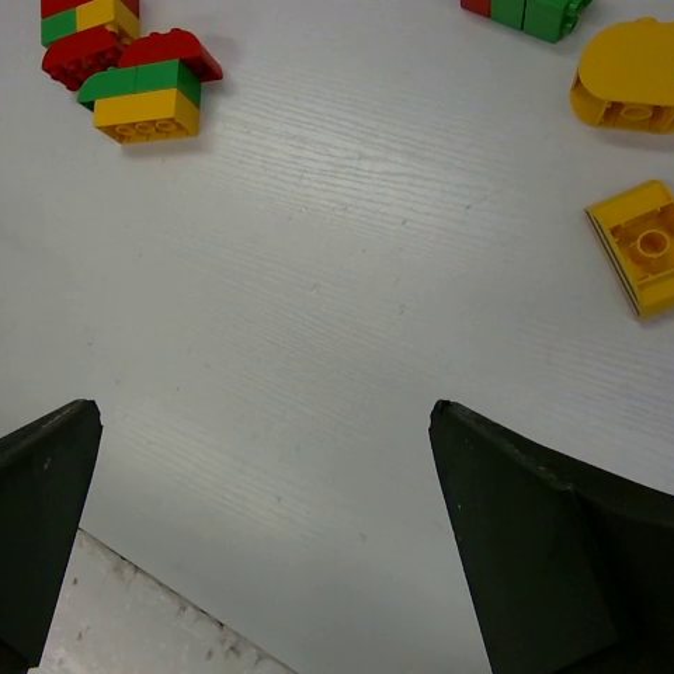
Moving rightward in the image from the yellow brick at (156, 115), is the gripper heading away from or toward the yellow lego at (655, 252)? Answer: toward
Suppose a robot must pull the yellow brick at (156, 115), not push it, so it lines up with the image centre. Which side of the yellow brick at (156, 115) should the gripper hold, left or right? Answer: right
